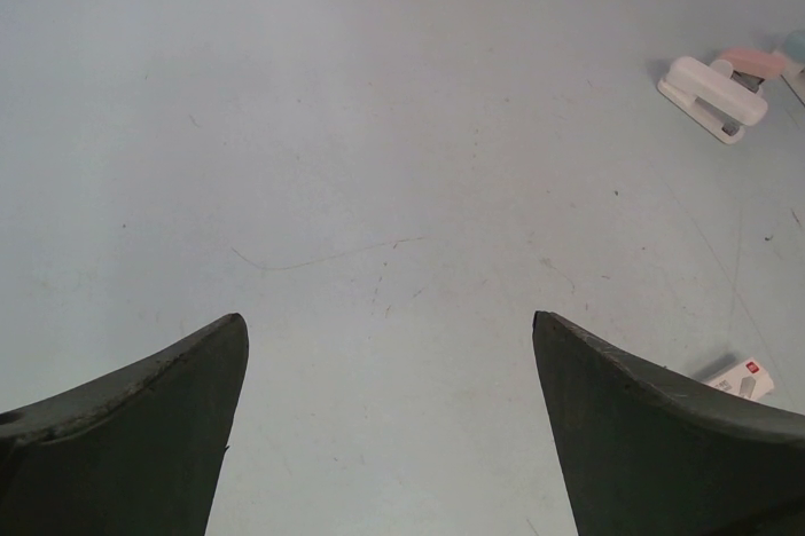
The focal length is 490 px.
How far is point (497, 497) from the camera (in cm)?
36.2
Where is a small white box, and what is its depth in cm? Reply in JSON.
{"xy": [744, 380], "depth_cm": 39.9}
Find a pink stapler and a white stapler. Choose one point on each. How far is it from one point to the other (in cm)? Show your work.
Pink stapler: pixel (758, 65), depth: about 53.0 cm
White stapler: pixel (697, 86), depth: about 51.4 cm
Offset in the image plane: about 8.1 cm
Depth offset = 53.0 - 51.4 = 1.6 cm
Distance = sqrt(offset in the image plane^2 + depth offset^2) = sqrt(8.1^2 + 1.6^2) = 8.3 cm
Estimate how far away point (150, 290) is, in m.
0.396
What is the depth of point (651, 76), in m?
0.559
